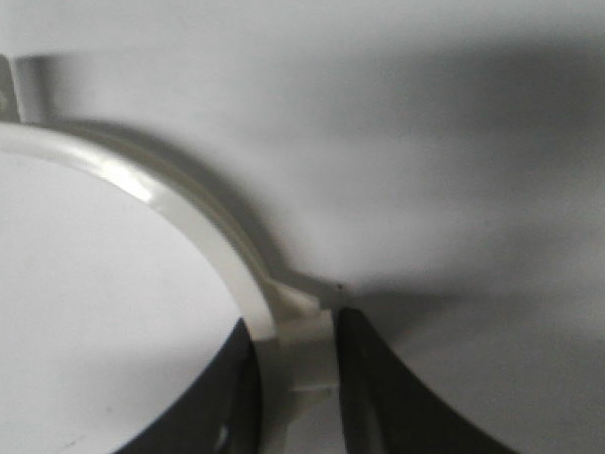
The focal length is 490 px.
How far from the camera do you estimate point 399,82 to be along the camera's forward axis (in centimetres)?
12.0

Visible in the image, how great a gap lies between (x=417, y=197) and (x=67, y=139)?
0.268 feet

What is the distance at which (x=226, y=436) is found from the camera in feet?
0.234

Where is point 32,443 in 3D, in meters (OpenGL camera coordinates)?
(-0.075, -0.060, -0.138)

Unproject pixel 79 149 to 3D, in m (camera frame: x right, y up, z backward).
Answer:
(-0.046, 0.016, -0.102)

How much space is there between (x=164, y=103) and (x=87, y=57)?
0.021 m

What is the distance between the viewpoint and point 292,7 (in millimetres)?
117

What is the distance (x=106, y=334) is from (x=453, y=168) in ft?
0.329

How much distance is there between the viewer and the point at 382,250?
0.127m

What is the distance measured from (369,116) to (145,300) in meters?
0.075

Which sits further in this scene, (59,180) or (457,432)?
(59,180)

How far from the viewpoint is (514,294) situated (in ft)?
0.420

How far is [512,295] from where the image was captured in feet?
0.420

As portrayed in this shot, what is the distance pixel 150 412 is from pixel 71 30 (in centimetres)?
10.1

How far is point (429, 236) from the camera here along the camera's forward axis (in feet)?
0.413

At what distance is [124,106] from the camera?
121 mm

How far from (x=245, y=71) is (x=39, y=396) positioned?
104 mm

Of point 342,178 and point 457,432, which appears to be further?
point 342,178

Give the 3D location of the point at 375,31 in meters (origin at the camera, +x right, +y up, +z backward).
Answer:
(0.017, 0.047, -0.118)

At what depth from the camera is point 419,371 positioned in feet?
0.434

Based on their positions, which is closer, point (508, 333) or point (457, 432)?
point (457, 432)
